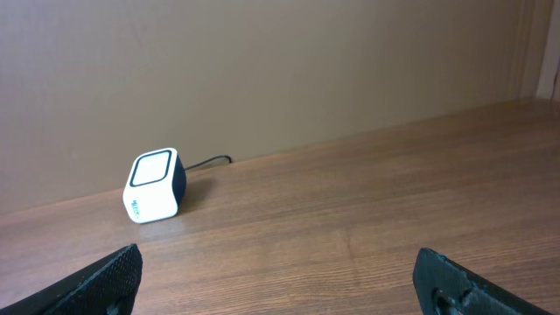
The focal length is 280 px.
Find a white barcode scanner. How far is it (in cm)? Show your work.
Position in the image: (156, 184)
Endpoints: (123, 193), (186, 178)
Span in pixels = sqrt((186 - 123)^2 + (193 - 178)^2) = 65 px
Physical span ≈ 11.1 cm
Distance from the camera = focal length * physical span / span in pixels = 280 * 11.1 / 65 = 47.8 cm
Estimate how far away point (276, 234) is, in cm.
39.1
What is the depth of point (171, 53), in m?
0.54
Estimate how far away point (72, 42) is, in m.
0.53
